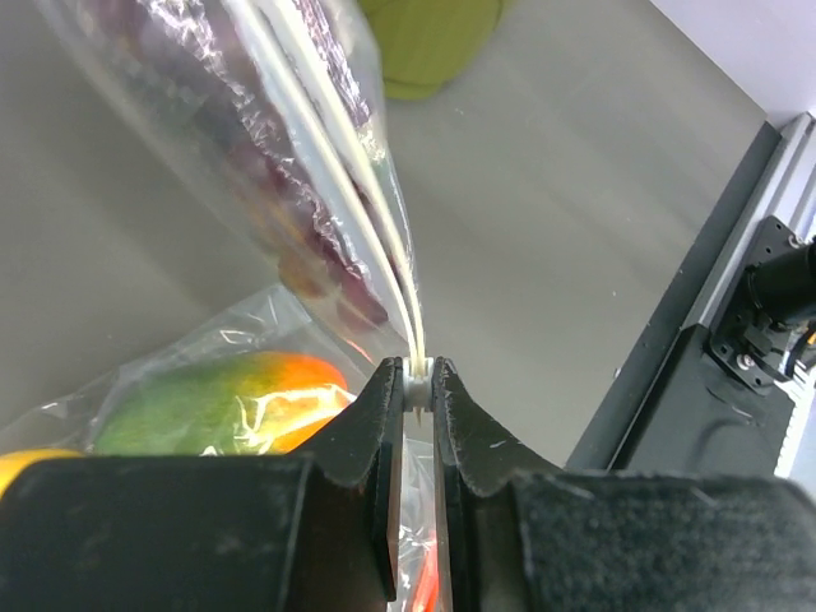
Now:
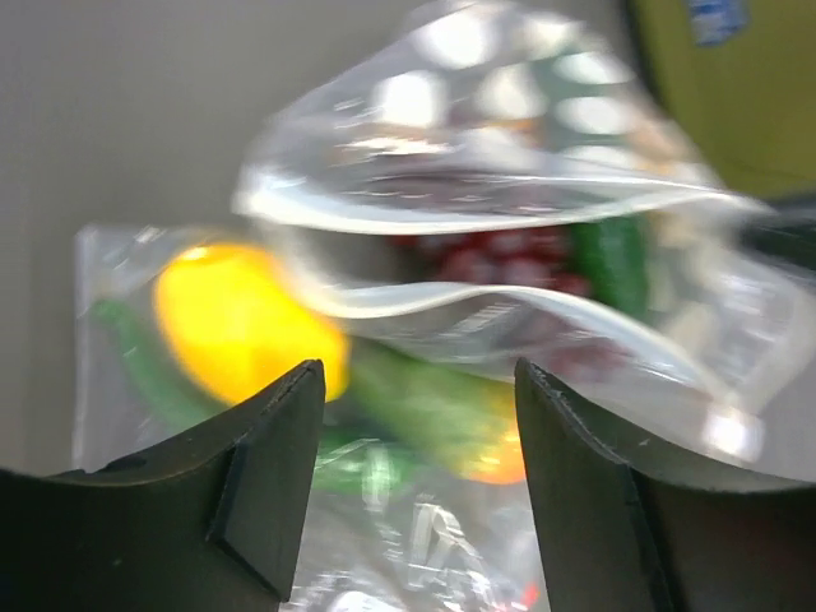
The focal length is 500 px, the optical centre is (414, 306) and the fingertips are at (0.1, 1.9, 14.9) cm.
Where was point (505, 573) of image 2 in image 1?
[419, 524]
